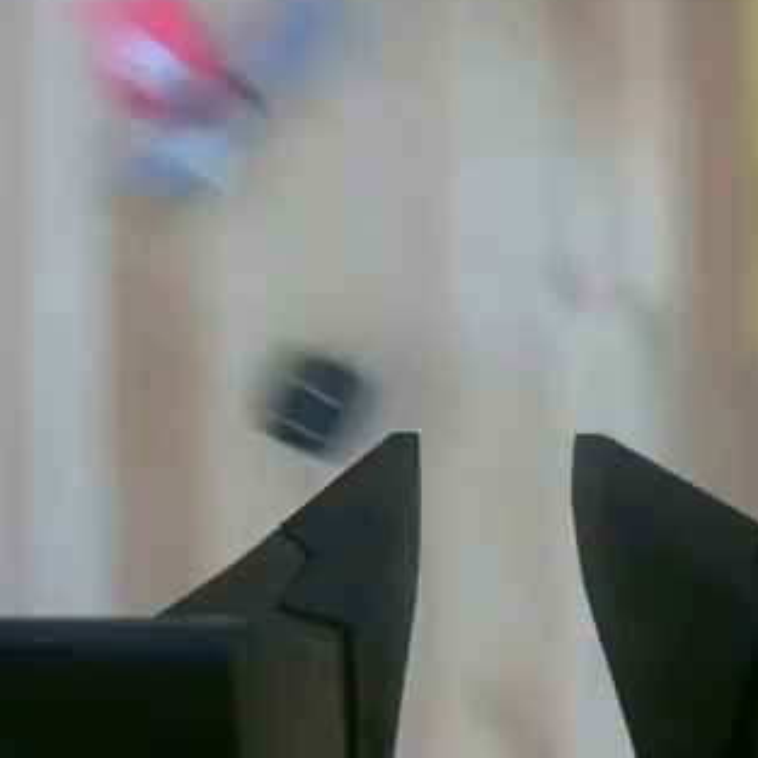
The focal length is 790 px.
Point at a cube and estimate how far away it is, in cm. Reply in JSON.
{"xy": [311, 400], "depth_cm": 26.6}
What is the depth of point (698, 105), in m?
0.31
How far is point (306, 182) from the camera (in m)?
0.31
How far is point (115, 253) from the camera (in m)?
0.31
